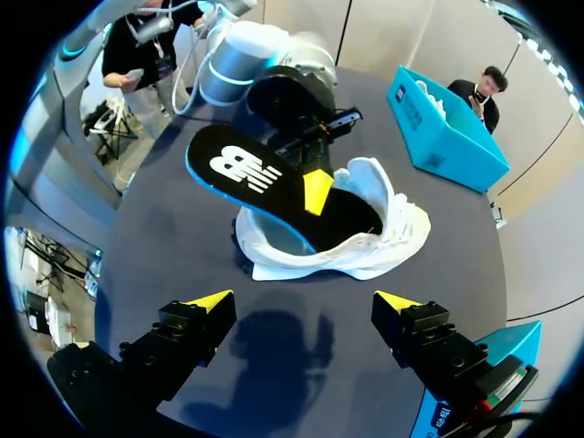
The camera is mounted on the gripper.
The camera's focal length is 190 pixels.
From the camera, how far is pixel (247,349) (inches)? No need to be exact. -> Approximately 8 in
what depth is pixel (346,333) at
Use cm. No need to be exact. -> Approximately 23 cm
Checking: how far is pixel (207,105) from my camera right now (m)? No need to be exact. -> Approximately 0.42 m
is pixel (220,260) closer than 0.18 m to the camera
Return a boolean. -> False
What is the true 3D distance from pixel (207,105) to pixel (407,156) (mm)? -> Approximately 552 mm
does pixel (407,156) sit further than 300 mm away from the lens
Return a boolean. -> True
